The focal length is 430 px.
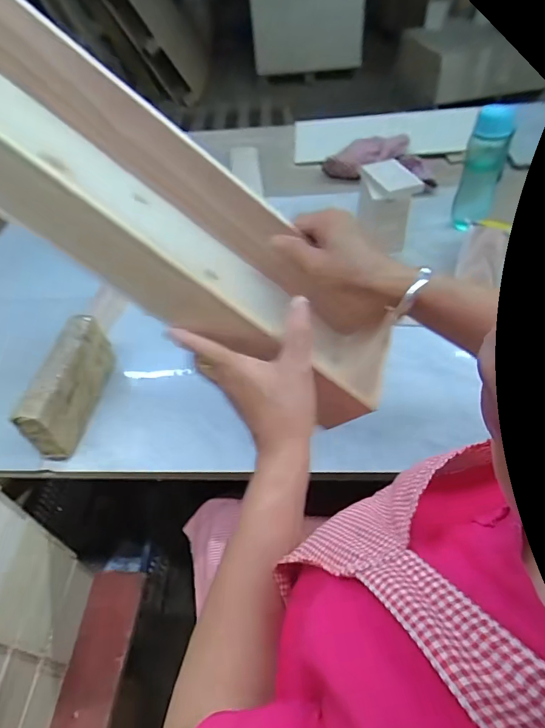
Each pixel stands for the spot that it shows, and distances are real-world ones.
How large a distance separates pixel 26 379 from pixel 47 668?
530 millimetres

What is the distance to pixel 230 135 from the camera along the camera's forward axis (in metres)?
1.425

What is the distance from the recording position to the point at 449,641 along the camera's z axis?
0.518ft

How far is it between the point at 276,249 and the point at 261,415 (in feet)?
0.616

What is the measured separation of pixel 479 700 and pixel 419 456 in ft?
1.614

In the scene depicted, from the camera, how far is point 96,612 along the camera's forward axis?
2.325 feet

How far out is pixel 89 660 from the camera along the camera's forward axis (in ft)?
2.202

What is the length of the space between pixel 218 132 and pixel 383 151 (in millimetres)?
580

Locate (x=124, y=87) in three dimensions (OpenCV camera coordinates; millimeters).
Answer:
(-130, -242, 375)

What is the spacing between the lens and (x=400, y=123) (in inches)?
56.66

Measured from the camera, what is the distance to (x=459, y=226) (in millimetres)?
970

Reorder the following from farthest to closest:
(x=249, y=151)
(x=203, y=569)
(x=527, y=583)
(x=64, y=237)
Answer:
1. (x=249, y=151)
2. (x=203, y=569)
3. (x=64, y=237)
4. (x=527, y=583)

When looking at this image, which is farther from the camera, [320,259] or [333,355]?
[333,355]

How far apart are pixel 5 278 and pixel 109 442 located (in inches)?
18.42

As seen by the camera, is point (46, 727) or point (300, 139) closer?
point (46, 727)

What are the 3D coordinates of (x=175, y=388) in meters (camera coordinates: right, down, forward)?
(-0.167, 0.042, 0.742)

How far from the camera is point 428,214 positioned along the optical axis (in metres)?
0.996

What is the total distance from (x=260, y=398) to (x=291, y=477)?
6.5 centimetres

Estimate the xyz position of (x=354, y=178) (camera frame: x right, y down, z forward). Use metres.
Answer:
(0.224, -0.508, 1.176)

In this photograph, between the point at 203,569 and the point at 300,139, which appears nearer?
the point at 203,569

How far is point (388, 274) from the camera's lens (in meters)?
0.406

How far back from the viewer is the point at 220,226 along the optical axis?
17.75 inches

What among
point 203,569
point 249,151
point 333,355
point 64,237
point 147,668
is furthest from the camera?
point 249,151
